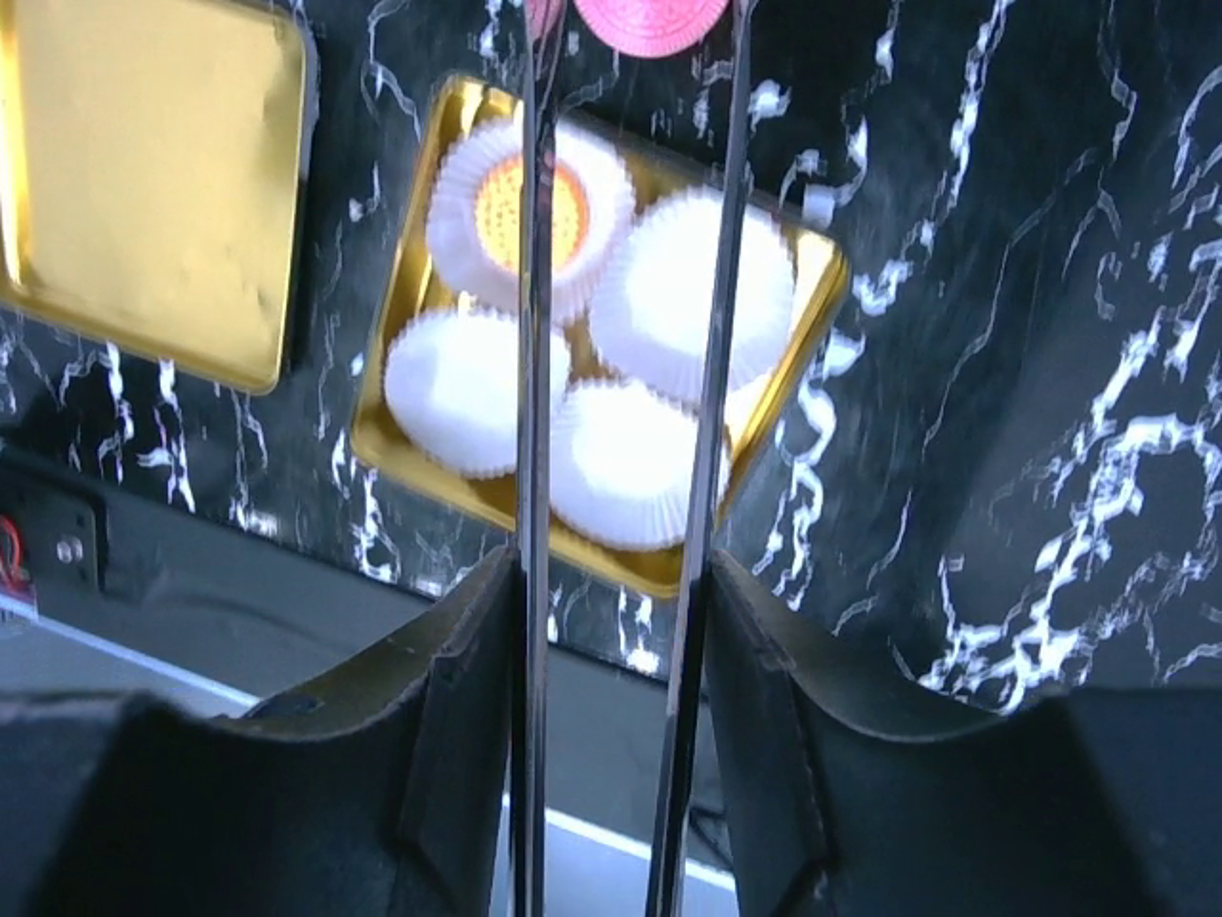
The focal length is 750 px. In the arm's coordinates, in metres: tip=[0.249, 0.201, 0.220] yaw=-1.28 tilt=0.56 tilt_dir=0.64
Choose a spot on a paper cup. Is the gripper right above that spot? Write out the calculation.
Paper cup: pixel (621, 440)
Going straight down, the gripper lands at: (707, 363)
Error right in the image ≈ -0.038 m
Error up in the image ≈ -0.035 m
Image right, in the arm's axes = (cos(yaw), sin(yaw)) = (cos(-1.28), sin(-1.28)) = (0.287, -0.958)
Image up, in the arm's axes = (-sin(yaw), cos(yaw)) = (0.958, 0.287)
Move = error right × image right + error up × image up = -0.038 × (0.287, -0.958) + (-0.035) × (0.958, 0.287) = (-0.044, 0.026) m
Goal = tip + move = (0.249, 0.201) + (-0.044, 0.026) = (0.205, 0.227) m
Length of the move = √((-0.044)² + 0.026²) = 0.051 m
Lined up (within 0.02 m)? 0.051 ≥ 0.02, so no
